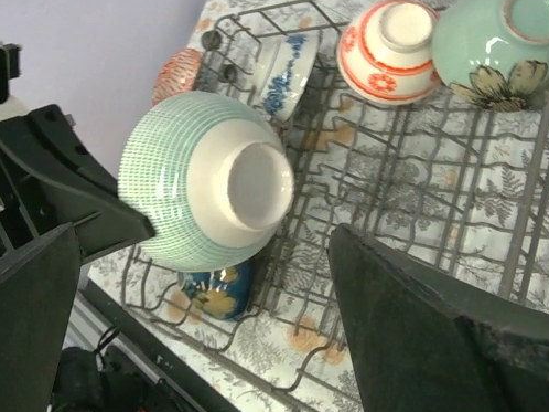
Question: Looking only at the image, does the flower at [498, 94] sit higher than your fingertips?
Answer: yes

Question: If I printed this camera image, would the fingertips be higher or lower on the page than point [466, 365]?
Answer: higher

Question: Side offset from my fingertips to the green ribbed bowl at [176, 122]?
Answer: left by 15 mm

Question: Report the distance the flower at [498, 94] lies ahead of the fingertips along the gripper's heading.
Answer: 228 mm

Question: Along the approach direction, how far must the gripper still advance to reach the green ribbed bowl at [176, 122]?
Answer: 106 mm

